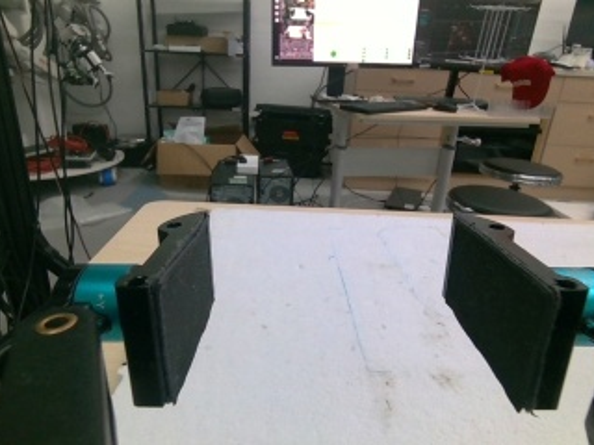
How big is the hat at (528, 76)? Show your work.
Actual size: about 18.5 cm
Edges: (519, 59), (541, 99)
Apparent size = sqrt((541 - 519)^2 + (99 - 59)^2) = 46 px
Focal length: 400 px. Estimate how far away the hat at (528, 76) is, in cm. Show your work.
Distance = focal length * actual size / apparent size = 400 * 18.5 / 46 = 160.9 cm
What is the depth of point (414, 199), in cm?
251.8
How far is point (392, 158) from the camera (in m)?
2.02
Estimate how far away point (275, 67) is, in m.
2.99
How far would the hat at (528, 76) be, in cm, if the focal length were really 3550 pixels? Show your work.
Distance = focal length * actual size / apparent size = 3550 * 18.5 / 46 = 1427.7 cm
